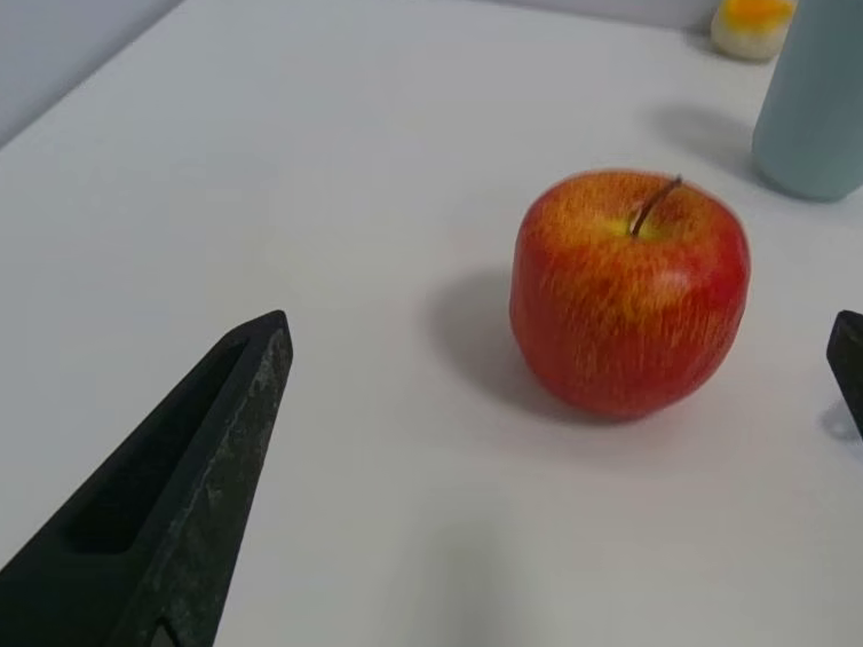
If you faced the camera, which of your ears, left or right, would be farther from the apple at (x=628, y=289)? right
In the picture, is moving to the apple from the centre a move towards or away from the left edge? away from
